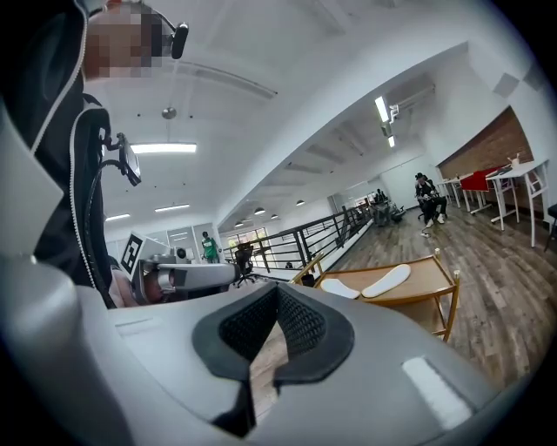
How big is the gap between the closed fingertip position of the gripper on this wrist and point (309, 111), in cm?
220.4

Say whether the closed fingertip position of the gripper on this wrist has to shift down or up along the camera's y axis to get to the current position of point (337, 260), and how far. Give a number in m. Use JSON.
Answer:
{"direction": "down", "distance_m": 0.887}

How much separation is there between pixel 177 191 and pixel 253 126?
3916mm

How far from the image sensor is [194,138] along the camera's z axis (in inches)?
97.94

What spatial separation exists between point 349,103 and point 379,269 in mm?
1747

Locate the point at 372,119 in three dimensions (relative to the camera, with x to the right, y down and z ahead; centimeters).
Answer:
(289.3, -304.1, 303.5)

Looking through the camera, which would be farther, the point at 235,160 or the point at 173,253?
the point at 235,160

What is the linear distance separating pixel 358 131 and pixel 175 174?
20.342ft

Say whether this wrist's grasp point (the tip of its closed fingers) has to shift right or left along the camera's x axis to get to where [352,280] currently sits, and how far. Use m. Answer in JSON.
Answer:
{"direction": "right", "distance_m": 0.400}

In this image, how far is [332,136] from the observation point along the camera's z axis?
3.782 metres

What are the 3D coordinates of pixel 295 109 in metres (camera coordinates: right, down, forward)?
(0.257, -1.718, 1.747)

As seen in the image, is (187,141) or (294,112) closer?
(294,112)

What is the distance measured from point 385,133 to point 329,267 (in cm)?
424.6

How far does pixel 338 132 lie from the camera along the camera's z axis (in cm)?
363.2

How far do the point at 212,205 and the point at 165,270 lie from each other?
6.180 m

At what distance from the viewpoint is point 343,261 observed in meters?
2.529

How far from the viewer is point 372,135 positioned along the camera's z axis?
3.932 meters

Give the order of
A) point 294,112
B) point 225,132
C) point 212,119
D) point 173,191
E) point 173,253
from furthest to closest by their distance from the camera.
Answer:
point 173,191 → point 225,132 → point 212,119 → point 294,112 → point 173,253

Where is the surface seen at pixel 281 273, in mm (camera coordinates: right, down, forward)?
(49, 1266, 2797)

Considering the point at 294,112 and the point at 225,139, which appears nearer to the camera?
the point at 294,112

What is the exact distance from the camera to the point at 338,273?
72.9 centimetres

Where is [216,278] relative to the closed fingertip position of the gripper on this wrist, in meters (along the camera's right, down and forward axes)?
(-0.065, 0.017, 0.029)

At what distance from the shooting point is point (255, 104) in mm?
2178

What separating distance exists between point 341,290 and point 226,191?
14.893 feet

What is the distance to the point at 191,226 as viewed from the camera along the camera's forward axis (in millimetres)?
4897

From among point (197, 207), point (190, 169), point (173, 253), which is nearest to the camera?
point (173, 253)

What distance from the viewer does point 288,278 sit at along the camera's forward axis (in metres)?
2.450
